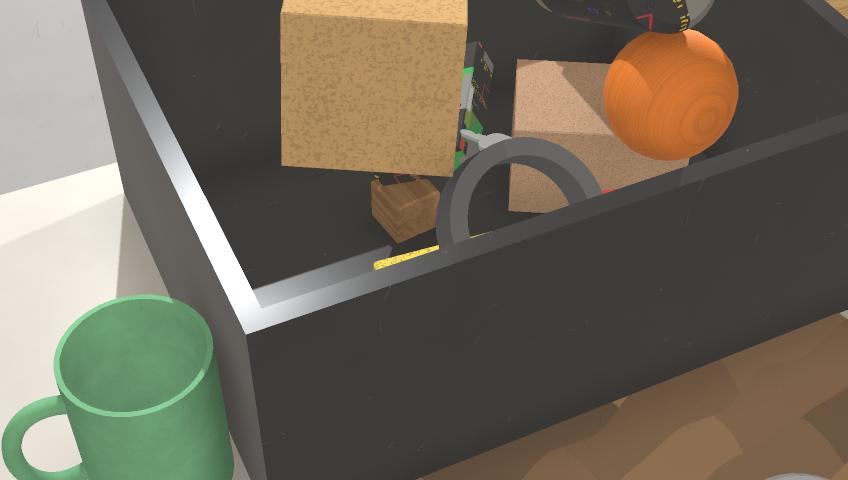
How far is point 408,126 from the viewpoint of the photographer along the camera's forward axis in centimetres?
68.2

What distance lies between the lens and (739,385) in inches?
29.71

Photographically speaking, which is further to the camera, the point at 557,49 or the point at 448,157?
the point at 557,49

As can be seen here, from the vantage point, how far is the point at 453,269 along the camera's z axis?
1.948 feet

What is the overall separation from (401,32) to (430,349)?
16.4 centimetres

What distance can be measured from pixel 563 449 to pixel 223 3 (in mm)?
347

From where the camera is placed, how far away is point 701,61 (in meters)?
0.730

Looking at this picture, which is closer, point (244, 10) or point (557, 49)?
point (244, 10)

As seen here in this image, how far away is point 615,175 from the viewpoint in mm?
824

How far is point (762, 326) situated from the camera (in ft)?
2.508

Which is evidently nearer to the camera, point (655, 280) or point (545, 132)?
point (655, 280)

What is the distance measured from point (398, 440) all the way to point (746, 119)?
0.340 metres

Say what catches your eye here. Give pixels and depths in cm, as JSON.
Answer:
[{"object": "block", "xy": [405, 207], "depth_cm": 81.2}]

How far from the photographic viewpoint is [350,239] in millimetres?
836

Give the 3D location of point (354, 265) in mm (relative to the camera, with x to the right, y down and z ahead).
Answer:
(-46, 17, 819)

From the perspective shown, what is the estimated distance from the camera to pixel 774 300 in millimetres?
749

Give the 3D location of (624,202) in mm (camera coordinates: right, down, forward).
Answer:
(100, -19, 621)

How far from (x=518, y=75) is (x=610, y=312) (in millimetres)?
225
